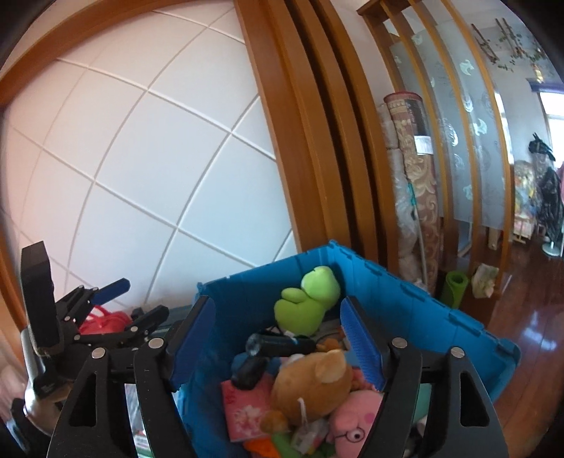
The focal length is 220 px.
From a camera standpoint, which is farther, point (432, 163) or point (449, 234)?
point (449, 234)

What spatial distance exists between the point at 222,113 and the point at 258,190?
13.56 inches

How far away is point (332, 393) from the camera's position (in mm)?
203

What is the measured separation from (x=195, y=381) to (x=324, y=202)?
27.56 inches

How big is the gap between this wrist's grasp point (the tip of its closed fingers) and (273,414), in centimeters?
19.6

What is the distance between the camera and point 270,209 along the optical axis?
86.8 centimetres

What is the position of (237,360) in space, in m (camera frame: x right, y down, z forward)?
(-0.086, 0.261, 0.416)

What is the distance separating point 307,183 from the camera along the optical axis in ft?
2.534

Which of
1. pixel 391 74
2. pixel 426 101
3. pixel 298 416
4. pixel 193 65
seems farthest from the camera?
pixel 391 74

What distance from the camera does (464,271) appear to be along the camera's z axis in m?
0.950

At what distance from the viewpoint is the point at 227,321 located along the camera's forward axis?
583 millimetres

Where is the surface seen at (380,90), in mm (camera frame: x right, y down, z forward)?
(577, -845, 911)

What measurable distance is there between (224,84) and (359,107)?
0.561m

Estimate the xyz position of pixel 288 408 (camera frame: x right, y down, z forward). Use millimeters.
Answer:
(13, 203, 206)

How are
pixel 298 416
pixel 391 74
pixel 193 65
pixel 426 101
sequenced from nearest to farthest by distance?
1. pixel 298 416
2. pixel 193 65
3. pixel 426 101
4. pixel 391 74

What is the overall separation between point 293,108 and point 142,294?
3.114 feet

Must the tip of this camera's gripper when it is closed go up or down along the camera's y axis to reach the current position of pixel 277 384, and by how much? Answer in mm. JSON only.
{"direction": "down", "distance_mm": 145}

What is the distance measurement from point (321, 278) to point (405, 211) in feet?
2.105

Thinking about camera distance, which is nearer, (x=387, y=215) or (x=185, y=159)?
(x=185, y=159)

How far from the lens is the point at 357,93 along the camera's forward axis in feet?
2.347

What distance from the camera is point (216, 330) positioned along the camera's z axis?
470mm

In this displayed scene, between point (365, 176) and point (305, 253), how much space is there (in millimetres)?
442

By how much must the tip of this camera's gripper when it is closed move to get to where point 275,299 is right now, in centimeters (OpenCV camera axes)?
(-0.8, 13.4, 48.2)

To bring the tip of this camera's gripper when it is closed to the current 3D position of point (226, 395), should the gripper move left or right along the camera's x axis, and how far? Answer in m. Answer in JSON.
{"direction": "left", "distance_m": 0.084}

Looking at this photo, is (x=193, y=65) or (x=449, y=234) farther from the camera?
(x=449, y=234)

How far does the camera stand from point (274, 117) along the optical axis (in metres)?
0.684

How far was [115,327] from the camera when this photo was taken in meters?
0.542
